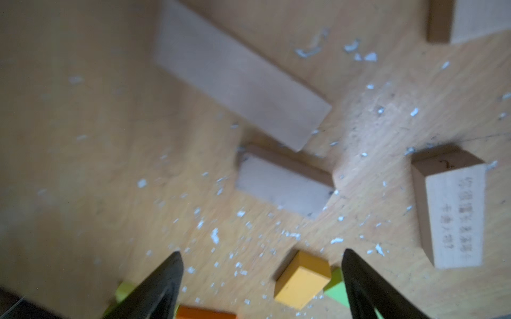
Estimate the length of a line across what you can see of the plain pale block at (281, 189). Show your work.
Physical size ≈ 3.1 cm
Endpoints: (275, 205), (292, 160)
Size in pixels = √((292 - 275)² + (205 - 160)²) = 48 px
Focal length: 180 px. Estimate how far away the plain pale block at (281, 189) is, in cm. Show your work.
Distance = focal length × physical size / size in pixels = 180 × 3.1 / 48 = 11.6 cm
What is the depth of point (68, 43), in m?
0.110
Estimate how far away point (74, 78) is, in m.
0.121
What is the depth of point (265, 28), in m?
0.088
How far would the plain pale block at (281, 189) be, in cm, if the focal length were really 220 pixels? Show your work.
Distance = focal length × physical size / size in pixels = 220 × 3.1 / 48 = 14.2 cm
